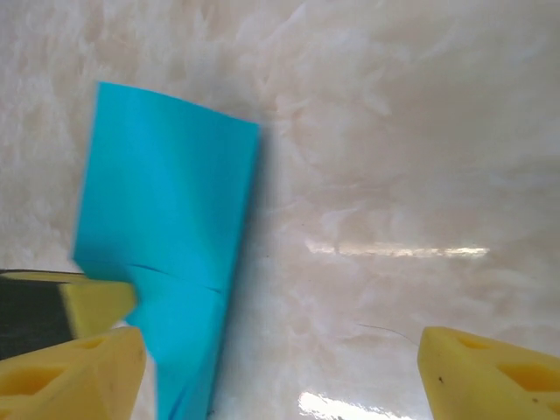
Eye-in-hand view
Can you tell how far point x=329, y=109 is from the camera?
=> 18.9 centimeters
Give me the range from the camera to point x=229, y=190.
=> 19.2 centimeters
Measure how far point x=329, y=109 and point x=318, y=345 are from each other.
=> 12.8 centimeters
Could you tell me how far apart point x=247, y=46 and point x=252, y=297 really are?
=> 16.1 centimeters
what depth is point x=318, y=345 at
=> 18.4 centimeters
